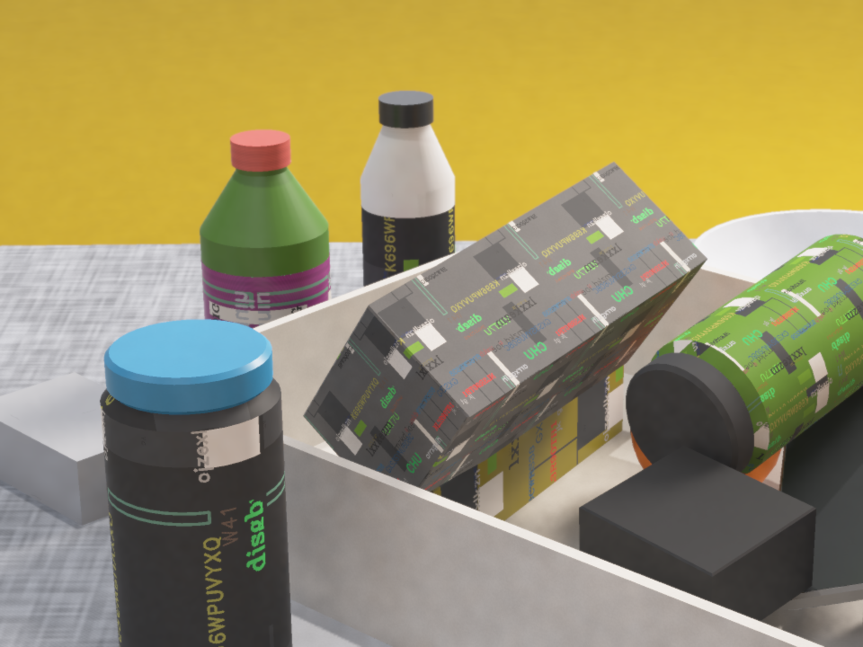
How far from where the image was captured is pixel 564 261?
0.912 metres

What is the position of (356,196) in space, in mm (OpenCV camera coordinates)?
(-127, -215, 3516)

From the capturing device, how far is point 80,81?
4.270 m

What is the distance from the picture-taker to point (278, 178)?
103.8 cm

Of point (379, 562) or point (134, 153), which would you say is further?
point (134, 153)

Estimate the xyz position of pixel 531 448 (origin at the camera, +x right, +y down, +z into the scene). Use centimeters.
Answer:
(4.7, 5.9, 98.1)

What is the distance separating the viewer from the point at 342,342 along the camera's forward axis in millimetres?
1051

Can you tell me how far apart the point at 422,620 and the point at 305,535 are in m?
0.070

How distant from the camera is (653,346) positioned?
1118mm

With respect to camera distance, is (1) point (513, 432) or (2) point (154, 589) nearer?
(2) point (154, 589)

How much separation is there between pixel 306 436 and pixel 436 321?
0.203 m

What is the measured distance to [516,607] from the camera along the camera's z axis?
812 mm

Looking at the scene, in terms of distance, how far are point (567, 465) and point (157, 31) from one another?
379.9cm

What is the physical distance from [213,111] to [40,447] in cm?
308.4

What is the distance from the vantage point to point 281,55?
445.3 cm

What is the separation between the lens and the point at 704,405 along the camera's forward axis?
34.03 inches

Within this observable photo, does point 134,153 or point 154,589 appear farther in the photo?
point 134,153
